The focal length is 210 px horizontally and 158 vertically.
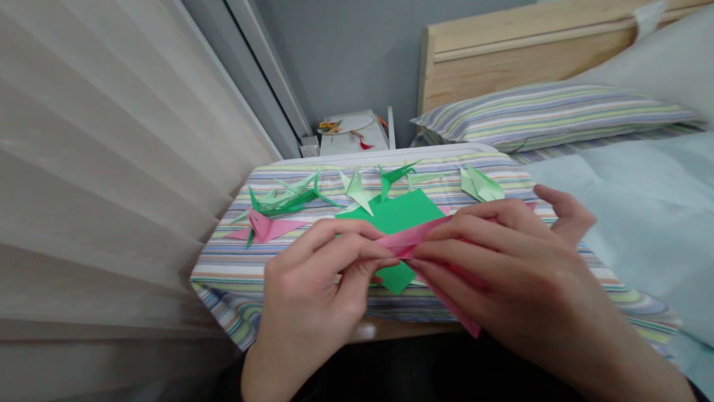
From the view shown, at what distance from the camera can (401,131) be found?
1.176 metres

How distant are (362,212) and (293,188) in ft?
0.426

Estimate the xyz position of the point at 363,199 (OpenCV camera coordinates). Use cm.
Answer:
(1.0, -0.3, 33.0)

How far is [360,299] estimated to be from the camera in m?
0.127

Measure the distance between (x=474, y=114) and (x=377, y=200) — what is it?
1.877 feet

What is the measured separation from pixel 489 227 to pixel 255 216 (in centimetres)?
28.7

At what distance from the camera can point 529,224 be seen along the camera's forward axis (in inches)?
4.70

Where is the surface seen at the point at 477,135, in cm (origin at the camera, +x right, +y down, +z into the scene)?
(33.8, -24.0, 60.4)

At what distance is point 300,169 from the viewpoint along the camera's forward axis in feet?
1.407

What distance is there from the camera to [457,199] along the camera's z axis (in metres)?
0.314

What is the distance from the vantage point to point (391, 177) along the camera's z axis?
1.150 feet

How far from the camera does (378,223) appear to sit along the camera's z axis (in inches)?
11.59

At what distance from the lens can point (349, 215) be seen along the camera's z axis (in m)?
0.313

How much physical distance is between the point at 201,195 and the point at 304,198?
0.168m

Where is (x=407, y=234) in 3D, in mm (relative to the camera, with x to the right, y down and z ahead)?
(37, 33, 151)

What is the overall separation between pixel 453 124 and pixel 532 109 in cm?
21.5

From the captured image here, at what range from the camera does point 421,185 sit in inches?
14.00

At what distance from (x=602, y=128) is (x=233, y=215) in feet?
3.373
